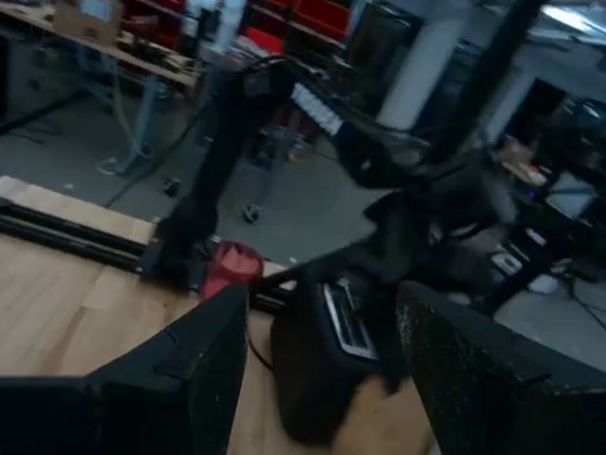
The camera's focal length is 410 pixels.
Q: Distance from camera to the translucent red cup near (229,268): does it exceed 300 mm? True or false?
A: true
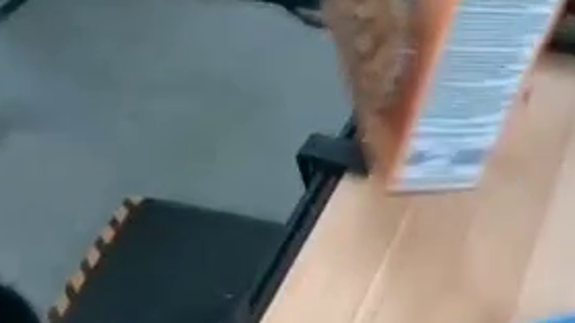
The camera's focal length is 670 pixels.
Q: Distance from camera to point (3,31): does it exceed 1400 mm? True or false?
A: true
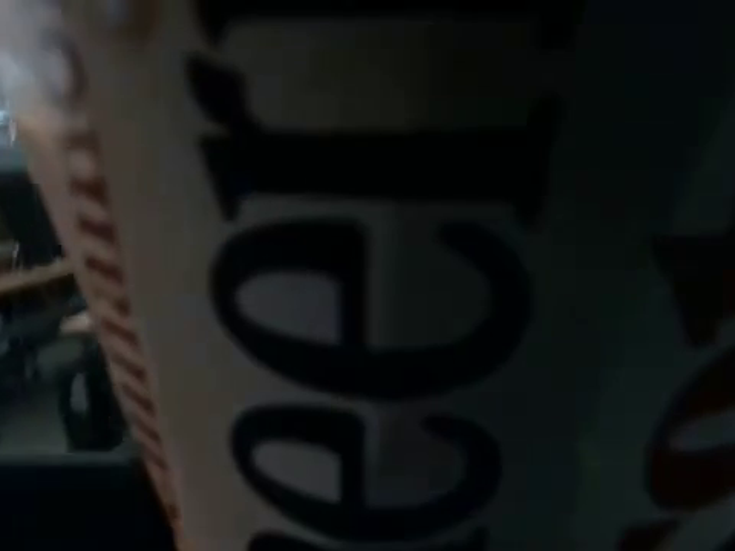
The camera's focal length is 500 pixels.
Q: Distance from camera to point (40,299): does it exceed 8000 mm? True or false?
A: false
